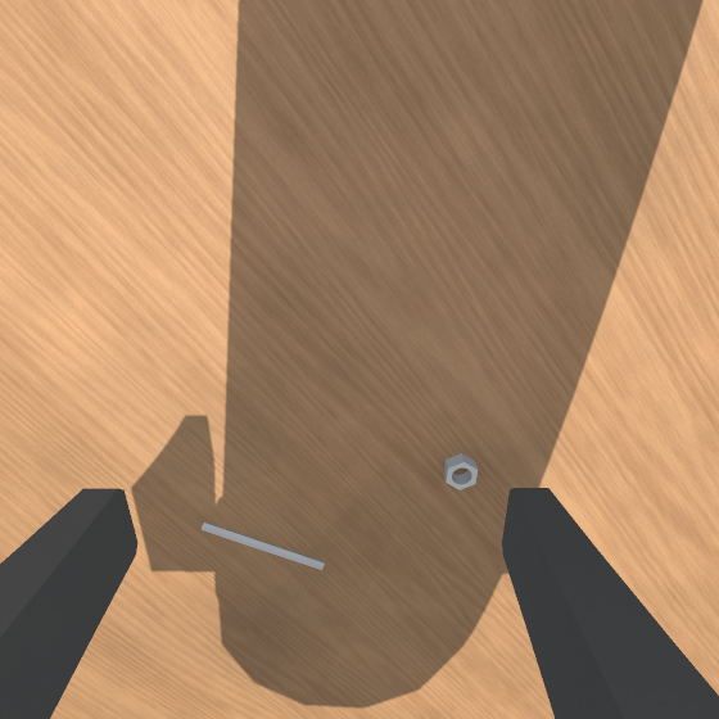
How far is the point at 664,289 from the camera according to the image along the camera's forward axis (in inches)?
5.21

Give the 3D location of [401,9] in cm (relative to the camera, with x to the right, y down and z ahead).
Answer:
(0.9, -8.0, 10.8)

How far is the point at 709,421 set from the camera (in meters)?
0.149

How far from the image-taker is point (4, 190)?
0.126 meters

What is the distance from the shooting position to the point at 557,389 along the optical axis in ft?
0.477

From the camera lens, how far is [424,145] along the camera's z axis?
0.391ft

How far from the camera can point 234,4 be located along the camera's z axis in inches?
4.26

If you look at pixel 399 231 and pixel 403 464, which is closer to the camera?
pixel 399 231

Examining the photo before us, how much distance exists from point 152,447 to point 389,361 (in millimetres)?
84

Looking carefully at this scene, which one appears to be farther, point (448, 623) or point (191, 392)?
point (448, 623)

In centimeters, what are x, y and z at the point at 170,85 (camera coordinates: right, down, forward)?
(-4.6, -6.6, 11.5)

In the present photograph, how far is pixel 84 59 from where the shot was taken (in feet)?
0.372

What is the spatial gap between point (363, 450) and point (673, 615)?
0.141 m

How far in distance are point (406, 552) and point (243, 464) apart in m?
0.068

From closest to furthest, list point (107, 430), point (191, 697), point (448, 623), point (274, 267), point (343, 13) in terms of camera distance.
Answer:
point (343, 13) → point (274, 267) → point (107, 430) → point (448, 623) → point (191, 697)

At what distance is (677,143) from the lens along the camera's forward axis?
0.386ft
